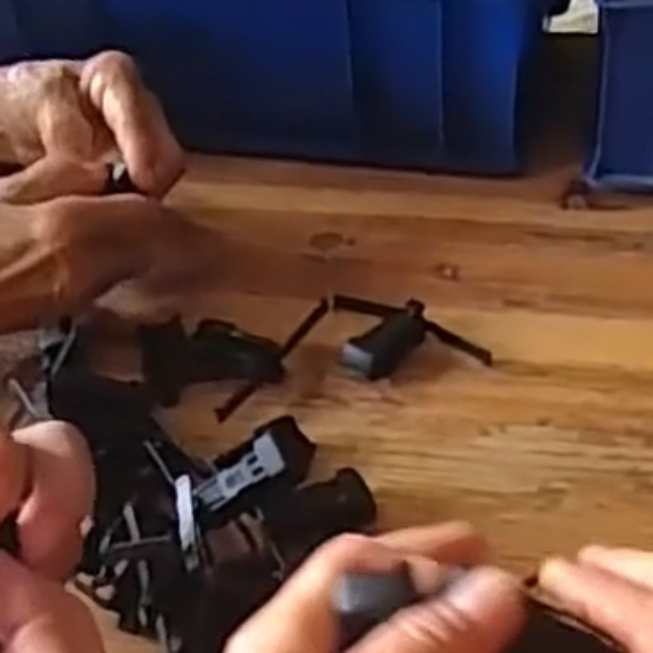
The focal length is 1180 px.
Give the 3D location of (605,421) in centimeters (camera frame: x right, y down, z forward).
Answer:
(11.9, 4.1, 49.8)

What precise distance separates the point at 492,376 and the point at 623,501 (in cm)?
8.8

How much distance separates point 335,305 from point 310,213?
8.9 cm

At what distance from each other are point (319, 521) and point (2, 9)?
37.6 cm

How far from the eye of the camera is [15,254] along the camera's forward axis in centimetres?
50.8

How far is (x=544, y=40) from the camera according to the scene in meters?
0.788

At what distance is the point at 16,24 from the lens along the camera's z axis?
2.195 ft

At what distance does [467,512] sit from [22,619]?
20.3cm

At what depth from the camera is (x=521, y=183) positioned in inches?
25.54

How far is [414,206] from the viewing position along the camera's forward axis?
0.641 m

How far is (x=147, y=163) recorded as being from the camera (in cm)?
56.1

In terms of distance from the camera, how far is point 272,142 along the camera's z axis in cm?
68.5

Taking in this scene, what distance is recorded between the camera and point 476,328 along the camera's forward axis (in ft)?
1.801

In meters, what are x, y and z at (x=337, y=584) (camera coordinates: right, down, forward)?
(0.003, 0.065, 0.293)

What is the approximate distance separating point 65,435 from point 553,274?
0.298 meters

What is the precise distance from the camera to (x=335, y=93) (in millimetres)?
647

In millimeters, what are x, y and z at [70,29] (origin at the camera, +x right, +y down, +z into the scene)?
(-142, -165, 667)

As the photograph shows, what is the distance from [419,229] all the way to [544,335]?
10.7 centimetres
